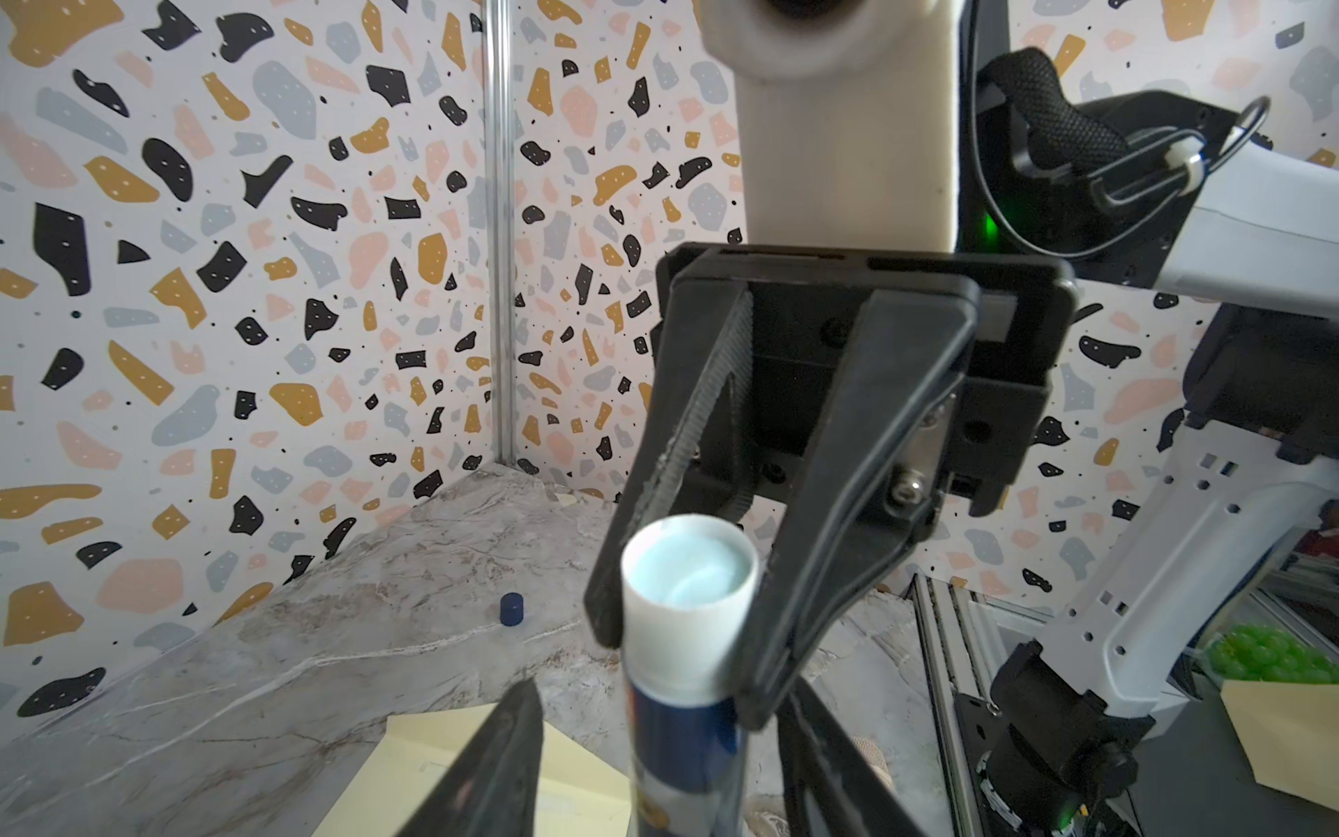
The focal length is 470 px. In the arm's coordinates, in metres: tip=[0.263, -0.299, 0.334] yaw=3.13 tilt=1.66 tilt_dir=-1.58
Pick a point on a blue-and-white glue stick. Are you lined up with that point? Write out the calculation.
Blue-and-white glue stick: pixel (690, 559)
Where the gripper would land if lowered straight down: (656, 712)
Offset right in the picture: about 0.003 m
Offset up in the picture: about 0.000 m
Picture right, in the arm's axes = (cos(yaw), sin(yaw)) = (cos(3.13), sin(3.13)) = (-1.000, 0.012)
Picture up, in the arm's axes = (-sin(yaw), cos(yaw)) = (-0.012, -1.000)
Move = offset right * picture right + offset up * picture up = 0.003 * (-1.000, 0.012) + 0.000 * (-0.012, -1.000) = (-0.003, 0.000) m
New position = tip + move = (0.263, -0.299) + (-0.003, 0.000) = (0.260, -0.299) m
Distance to move = sqrt((-0.003)^2 + 0.000^2) = 0.003 m
Lined up (within 0.02 m)? 0.003 < 0.02, so yes
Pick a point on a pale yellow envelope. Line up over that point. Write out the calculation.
Pale yellow envelope: pixel (583, 797)
Where the gripper would land if lowered straight down: (656, 712)
Offset right in the picture: about -0.031 m
Offset up in the picture: about 0.187 m, ignoring height (the point only appears below the landing spot because of the viewpoint)
Picture right, in the arm's axes = (cos(yaw), sin(yaw)) = (cos(3.13), sin(3.13)) = (-1.000, 0.012)
Picture up, in the arm's axes = (-sin(yaw), cos(yaw)) = (-0.012, -1.000)
Move = offset right * picture right + offset up * picture up = -0.031 * (-1.000, 0.012) + 0.187 * (-0.012, -1.000) = (0.029, -0.187) m
New position = tip + move = (0.263, -0.299) + (0.029, -0.187) = (0.292, -0.486) m
Distance to move = sqrt(0.029^2 + (-0.187)^2) = 0.189 m
Lined up to begin with (within 0.02 m)? 0.189 >= 0.02, so no
